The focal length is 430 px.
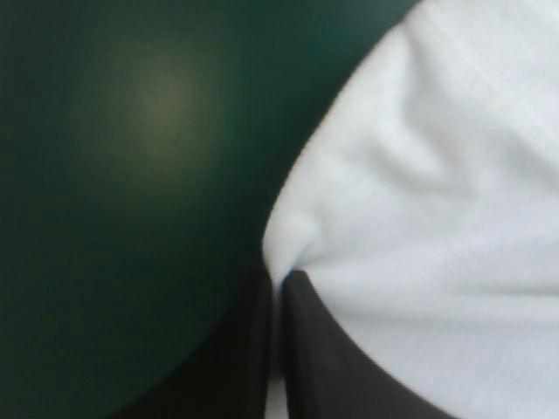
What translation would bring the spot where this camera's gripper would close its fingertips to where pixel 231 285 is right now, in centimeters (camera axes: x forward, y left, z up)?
(2.3, 1.7, -0.1)

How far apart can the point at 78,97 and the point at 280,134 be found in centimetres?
6.6

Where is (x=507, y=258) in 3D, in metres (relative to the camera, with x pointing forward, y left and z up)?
(0.124, -0.066, -0.020)

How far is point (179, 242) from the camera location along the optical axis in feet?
0.469

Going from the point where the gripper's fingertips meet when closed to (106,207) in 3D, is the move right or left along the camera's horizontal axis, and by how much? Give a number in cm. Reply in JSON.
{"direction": "left", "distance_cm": 5.8}

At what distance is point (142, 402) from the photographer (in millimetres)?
62

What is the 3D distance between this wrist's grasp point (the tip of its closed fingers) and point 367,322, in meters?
0.028

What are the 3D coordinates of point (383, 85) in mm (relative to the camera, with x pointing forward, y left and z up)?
(122, -30, 29)

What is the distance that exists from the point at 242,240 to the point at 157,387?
75 millimetres

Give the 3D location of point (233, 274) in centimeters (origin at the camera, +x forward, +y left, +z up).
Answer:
(14.3, 1.4, -2.9)

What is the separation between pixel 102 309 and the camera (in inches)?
5.98

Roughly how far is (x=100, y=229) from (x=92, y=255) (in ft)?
0.033

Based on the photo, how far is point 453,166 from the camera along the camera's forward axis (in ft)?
0.402

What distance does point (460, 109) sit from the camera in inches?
4.70

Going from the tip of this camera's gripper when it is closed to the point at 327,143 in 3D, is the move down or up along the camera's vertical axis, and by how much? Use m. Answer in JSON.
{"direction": "up", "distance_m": 0.044}

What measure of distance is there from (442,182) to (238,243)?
0.065 meters

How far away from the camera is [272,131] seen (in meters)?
0.132

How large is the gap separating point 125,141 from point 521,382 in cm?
14.3

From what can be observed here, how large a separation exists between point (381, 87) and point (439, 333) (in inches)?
2.94

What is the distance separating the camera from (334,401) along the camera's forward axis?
0.203 ft

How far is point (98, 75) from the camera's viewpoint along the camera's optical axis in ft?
0.447

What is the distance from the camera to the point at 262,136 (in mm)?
133
